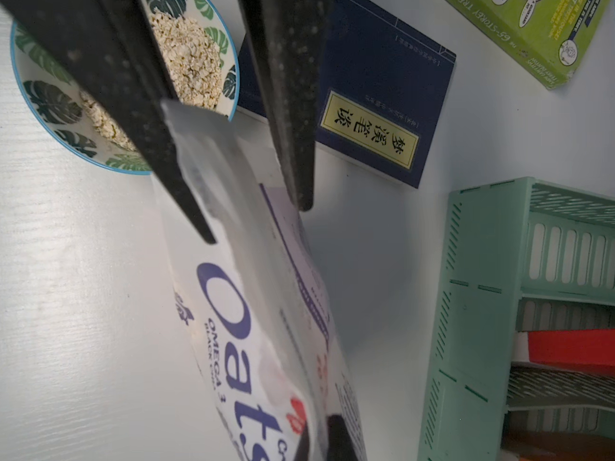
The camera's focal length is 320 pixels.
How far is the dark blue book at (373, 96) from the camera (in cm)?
28.5
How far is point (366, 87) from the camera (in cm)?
29.5
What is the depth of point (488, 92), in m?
0.34
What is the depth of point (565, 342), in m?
0.21
